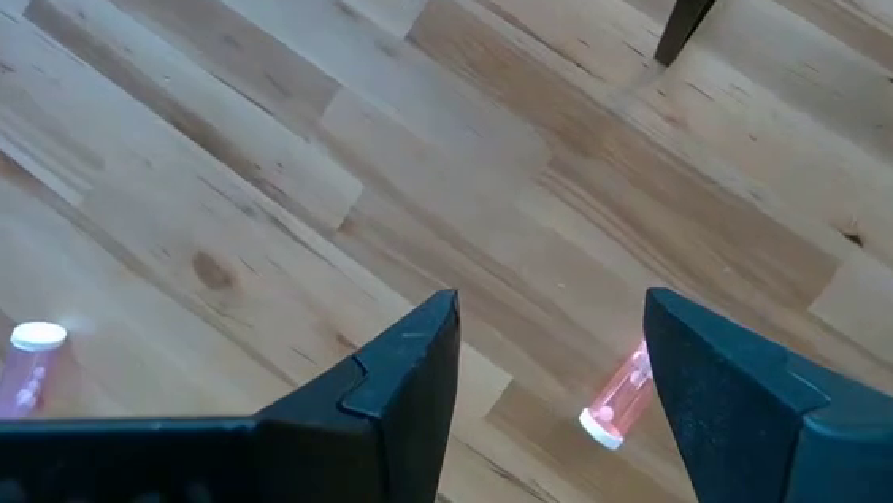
### Check whether the white cap at (608, 440) sits less than 400mm away from the jaw tips.
A. Yes
B. No
A.

